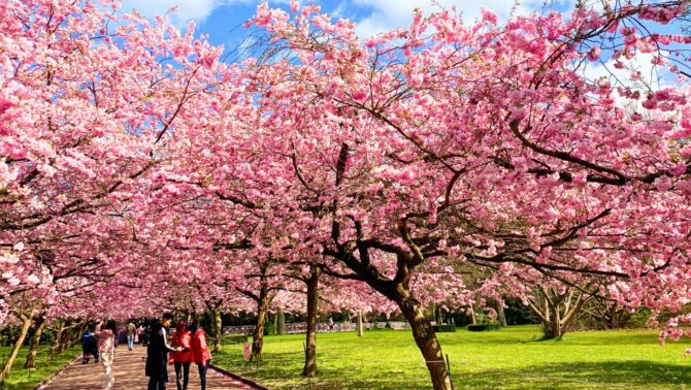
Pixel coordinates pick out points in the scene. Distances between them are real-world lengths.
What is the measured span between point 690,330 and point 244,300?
1444 inches

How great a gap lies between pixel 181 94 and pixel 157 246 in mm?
3724

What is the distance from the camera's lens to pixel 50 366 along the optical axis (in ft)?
89.1

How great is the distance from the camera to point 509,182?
6027 millimetres

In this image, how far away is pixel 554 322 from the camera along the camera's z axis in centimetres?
3324

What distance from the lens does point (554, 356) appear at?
21954 millimetres

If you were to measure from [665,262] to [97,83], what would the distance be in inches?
442

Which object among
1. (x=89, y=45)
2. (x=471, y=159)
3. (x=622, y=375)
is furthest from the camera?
(x=622, y=375)

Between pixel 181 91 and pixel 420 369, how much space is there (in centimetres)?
1206

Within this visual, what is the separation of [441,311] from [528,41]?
65.9 m

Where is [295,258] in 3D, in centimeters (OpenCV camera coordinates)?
(-106, 134, 1147)

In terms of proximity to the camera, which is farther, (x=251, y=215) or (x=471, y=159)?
(x=251, y=215)

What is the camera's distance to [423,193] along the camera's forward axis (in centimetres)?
917

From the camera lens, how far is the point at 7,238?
12.5m

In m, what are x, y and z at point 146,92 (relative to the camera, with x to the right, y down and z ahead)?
(-4.26, -2.20, 11.66)

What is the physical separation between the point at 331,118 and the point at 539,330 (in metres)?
43.1

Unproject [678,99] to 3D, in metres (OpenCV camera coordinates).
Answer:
(3.07, -0.88, 4.95)

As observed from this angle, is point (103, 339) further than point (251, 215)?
Yes

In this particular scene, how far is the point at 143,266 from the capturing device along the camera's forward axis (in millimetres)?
15463

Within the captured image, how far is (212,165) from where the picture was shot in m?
11.3

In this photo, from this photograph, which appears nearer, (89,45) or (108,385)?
(89,45)

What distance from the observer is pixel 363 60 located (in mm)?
7402

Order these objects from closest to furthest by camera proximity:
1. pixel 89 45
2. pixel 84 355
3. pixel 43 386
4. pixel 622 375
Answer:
pixel 89 45 < pixel 622 375 < pixel 43 386 < pixel 84 355
